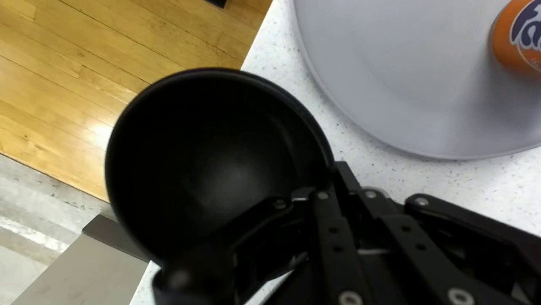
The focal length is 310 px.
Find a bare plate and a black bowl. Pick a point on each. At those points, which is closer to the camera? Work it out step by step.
Bare plate: at (406, 69), depth ≈ 23.0 cm
Black bowl: at (218, 144), depth ≈ 19.5 cm
Depths: 19.5 < 23.0
Answer: black bowl
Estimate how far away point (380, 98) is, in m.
0.24
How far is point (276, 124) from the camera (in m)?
0.18
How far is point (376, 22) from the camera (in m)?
0.22
